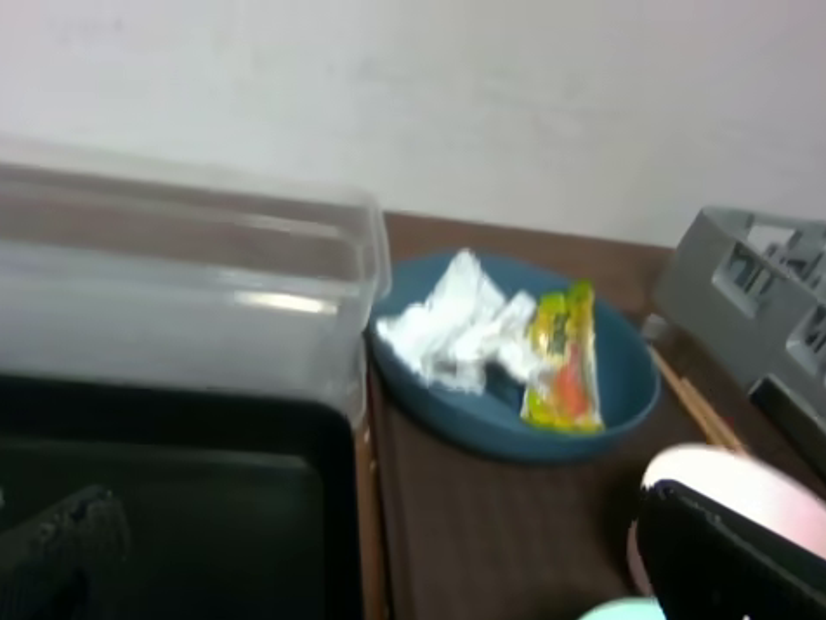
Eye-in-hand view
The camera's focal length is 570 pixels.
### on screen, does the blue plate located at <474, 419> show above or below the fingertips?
In the camera image, the blue plate located at <474, 419> is above the fingertips.

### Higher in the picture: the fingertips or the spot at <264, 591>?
The fingertips are higher in the picture.

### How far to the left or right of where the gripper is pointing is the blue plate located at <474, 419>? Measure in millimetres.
Roughly 57 mm to the right.

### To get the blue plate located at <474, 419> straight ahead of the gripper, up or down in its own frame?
The gripper should go down.

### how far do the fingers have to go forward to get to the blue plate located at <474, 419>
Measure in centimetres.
It's 19.6 cm.

